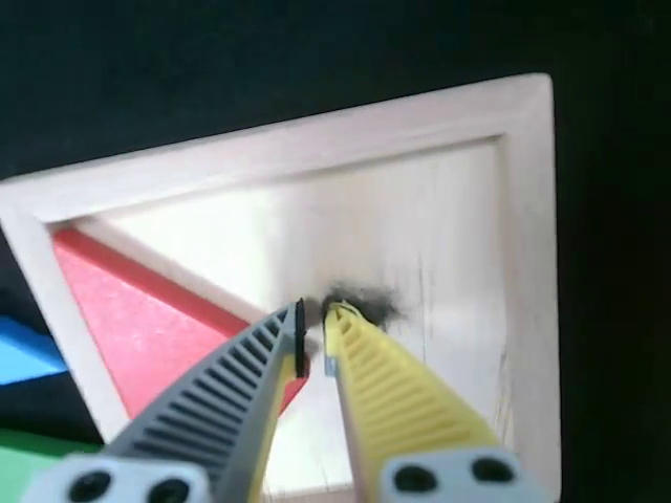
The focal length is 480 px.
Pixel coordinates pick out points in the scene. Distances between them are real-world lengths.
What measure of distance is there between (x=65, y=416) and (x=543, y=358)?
0.128 meters

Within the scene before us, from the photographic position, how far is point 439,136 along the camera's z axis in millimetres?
98

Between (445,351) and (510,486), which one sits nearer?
(510,486)

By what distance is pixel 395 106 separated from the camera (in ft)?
0.316

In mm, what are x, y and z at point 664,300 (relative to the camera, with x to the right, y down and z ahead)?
(81, 13, 114)

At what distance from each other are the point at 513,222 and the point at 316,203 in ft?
0.146

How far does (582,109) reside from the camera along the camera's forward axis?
0.098 meters

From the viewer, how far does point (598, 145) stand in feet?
0.330

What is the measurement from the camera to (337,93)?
0.096 meters

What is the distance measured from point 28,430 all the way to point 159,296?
6.2 centimetres

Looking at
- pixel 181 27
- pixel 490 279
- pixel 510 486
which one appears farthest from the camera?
pixel 490 279

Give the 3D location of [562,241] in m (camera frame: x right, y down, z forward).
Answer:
(0.055, -0.001, 0.110)

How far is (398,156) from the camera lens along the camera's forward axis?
103 millimetres

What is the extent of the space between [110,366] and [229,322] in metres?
0.032

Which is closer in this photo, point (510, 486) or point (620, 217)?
point (510, 486)

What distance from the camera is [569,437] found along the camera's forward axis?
132 millimetres

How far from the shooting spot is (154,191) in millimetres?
104

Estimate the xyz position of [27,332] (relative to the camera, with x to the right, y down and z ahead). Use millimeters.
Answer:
(-74, 22, 119)

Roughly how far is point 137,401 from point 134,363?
12mm

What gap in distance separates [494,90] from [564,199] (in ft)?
0.099

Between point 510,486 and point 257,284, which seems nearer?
point 510,486

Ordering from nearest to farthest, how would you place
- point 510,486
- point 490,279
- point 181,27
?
point 510,486 < point 181,27 < point 490,279

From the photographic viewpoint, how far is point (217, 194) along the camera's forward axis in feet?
0.351
